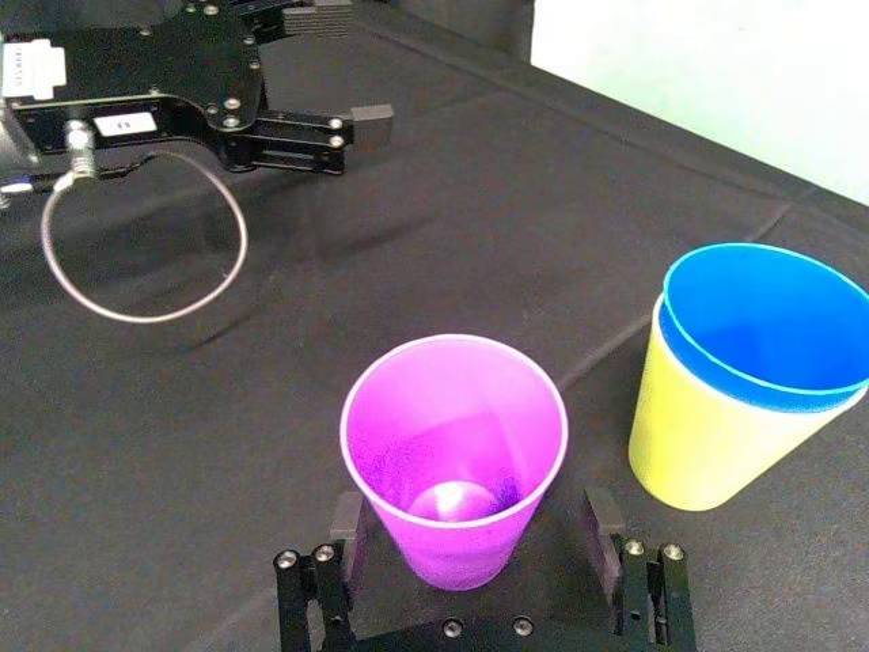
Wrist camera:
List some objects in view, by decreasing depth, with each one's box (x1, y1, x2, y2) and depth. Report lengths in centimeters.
1. purple plastic cup: [341, 334, 568, 591]; 20.3 cm
2. yellow plastic cup: [629, 243, 869, 511]; 20.0 cm
3. blue plastic cup: [660, 243, 869, 413]; 19.0 cm

